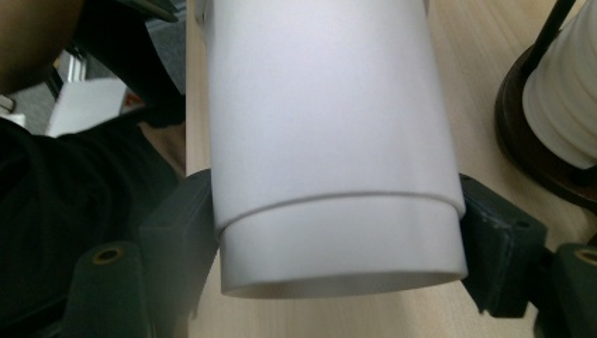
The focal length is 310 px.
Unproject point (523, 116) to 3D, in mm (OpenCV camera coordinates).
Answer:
(119, -28, 160)

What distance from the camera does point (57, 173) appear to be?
0.27 m

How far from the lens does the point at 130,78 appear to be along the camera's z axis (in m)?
0.42

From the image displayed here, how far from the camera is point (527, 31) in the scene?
186 millimetres

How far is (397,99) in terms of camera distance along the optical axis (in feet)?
0.22

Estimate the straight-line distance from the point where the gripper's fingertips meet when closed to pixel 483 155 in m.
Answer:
0.11

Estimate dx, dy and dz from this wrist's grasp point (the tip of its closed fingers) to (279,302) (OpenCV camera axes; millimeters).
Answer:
(-19, 65, 55)

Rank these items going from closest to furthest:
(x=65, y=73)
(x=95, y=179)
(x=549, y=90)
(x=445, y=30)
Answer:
(x=549, y=90)
(x=445, y=30)
(x=95, y=179)
(x=65, y=73)

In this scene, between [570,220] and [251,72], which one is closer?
[251,72]

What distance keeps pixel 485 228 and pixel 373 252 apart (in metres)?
0.03

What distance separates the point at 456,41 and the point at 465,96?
4.1 cm

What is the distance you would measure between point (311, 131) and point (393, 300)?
0.13 metres

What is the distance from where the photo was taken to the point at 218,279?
181 millimetres

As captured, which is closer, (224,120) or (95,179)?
(224,120)

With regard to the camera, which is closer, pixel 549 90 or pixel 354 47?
pixel 354 47

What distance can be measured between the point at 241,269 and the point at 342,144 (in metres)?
0.03

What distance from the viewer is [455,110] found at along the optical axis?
181 mm

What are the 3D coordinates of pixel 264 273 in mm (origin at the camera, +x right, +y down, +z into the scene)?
(-6, 20, 58)

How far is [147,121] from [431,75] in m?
0.38

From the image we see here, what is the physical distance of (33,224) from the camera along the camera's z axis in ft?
0.78

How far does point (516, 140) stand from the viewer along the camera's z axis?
15.8 cm

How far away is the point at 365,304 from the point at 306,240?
0.12m

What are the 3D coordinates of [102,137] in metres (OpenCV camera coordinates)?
(-0.211, -0.035, 0.328)

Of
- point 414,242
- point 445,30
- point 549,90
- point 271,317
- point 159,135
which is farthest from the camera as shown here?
point 159,135

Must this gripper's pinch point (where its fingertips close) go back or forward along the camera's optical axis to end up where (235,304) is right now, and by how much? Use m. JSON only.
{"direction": "forward", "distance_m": 0.061}

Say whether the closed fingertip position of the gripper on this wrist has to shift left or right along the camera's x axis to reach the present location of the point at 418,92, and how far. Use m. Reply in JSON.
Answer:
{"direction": "right", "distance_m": 0.019}

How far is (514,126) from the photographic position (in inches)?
6.28
